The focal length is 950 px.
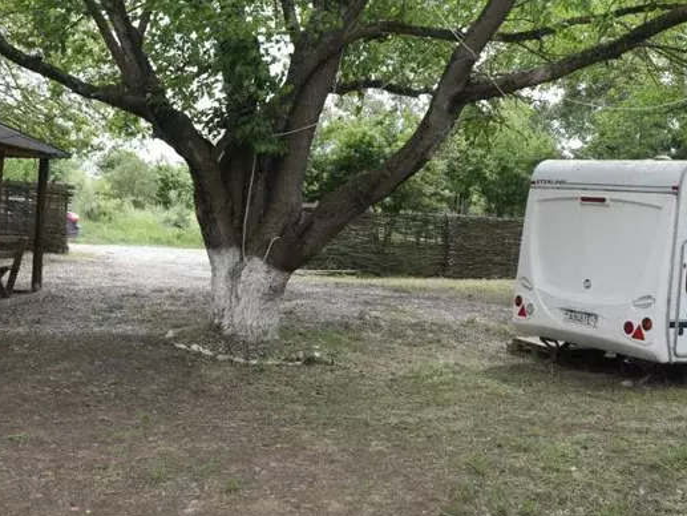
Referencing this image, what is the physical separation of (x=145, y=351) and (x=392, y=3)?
476 centimetres

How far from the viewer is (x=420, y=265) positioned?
24384 mm

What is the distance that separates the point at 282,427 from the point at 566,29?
20.0 ft

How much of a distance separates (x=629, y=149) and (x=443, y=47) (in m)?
13.9

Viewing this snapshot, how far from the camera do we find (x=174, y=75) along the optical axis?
388 inches

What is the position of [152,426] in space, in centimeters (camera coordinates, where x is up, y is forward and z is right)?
(-124, 736, -140)

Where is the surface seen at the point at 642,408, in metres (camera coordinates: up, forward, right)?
(-1.39, 8.54, 2.74)

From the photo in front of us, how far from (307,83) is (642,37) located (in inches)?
145

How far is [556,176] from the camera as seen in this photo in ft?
35.0

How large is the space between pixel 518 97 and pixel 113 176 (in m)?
37.6

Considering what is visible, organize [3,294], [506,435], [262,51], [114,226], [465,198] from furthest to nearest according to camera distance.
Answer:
[114,226] → [465,198] → [3,294] → [262,51] → [506,435]

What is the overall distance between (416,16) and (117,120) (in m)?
5.01

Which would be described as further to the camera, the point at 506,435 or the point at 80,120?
the point at 80,120

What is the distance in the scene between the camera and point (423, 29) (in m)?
10.6

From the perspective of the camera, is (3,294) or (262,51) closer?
(262,51)

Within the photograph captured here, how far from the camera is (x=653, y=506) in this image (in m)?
5.96

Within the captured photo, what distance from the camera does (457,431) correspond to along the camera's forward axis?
24.4 feet

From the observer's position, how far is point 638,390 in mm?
9736

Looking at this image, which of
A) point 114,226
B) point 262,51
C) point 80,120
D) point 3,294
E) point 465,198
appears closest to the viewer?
point 262,51

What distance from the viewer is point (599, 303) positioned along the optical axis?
9.92 metres

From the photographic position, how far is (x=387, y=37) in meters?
12.0

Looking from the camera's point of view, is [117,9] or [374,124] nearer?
[117,9]

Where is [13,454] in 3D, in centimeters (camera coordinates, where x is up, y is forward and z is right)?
(-126, 652, -211)
